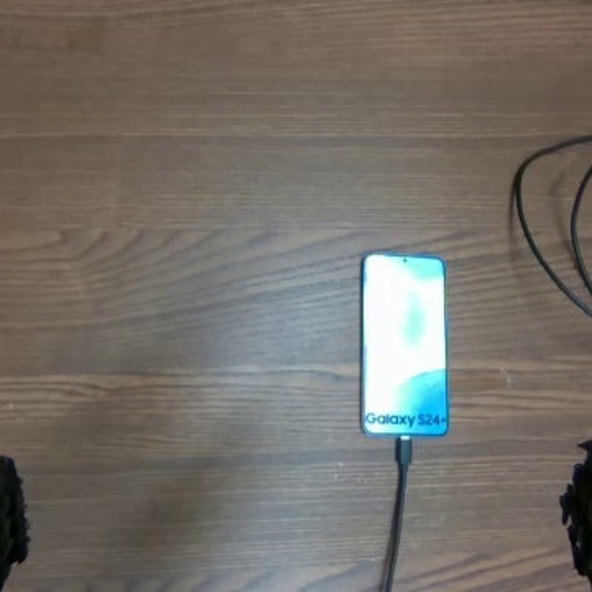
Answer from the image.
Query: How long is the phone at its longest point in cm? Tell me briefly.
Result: around 15.5cm
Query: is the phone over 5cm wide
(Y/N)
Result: Y.
